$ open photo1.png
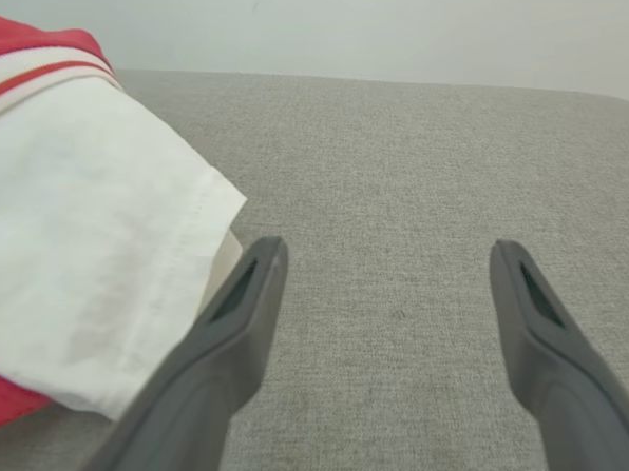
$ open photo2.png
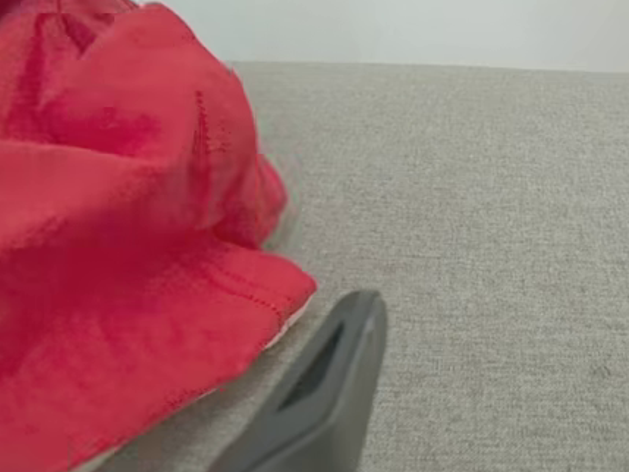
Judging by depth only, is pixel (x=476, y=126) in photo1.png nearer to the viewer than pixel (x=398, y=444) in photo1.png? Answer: No.
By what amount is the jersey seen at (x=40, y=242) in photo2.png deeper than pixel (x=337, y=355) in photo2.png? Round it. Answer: 10cm.
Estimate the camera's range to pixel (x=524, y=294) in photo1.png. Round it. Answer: 8cm.
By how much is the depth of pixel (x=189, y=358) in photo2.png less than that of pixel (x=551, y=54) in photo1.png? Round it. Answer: 44cm.
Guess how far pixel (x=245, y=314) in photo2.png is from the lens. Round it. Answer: 21cm.
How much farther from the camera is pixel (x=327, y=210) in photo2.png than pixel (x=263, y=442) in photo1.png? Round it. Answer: 11cm.
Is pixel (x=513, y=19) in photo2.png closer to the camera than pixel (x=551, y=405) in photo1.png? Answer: No.
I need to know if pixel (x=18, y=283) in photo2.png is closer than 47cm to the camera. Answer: Yes.
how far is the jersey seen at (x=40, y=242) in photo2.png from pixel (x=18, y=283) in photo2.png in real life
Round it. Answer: 1cm.
